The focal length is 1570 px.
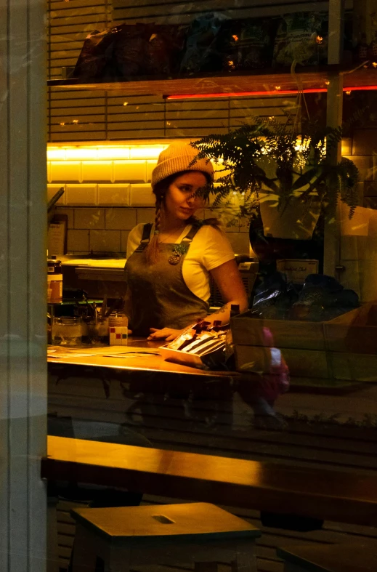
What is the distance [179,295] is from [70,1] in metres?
1.07

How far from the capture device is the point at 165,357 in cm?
411

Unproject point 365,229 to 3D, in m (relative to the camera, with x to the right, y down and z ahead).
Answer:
(0.46, -0.15, 4.12)

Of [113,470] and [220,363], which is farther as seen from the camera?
[220,363]

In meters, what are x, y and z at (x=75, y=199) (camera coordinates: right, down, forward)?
(-0.31, -0.24, 4.32)

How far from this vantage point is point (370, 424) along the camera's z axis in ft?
11.9

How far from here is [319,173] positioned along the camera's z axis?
13.0 feet

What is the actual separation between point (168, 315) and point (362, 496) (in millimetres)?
2315

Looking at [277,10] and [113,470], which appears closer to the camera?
[113,470]

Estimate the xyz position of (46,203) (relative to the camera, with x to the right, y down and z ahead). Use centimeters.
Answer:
(-27, -16, 297)

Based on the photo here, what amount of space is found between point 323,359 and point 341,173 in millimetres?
513

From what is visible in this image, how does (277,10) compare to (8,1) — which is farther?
(277,10)

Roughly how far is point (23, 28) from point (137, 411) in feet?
4.43

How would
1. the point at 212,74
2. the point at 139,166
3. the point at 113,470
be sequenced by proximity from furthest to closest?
1. the point at 139,166
2. the point at 212,74
3. the point at 113,470

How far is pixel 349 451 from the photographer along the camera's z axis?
3.58 meters

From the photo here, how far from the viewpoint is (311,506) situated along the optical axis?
2.36m

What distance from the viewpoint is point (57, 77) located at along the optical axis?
3740 millimetres

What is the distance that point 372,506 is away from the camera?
2287mm

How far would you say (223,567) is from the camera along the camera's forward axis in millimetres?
2831

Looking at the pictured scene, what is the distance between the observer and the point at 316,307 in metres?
3.79

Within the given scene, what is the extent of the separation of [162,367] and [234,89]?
0.88 m

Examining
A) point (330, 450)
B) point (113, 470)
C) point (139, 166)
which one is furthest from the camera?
point (139, 166)

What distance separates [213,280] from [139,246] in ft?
1.10
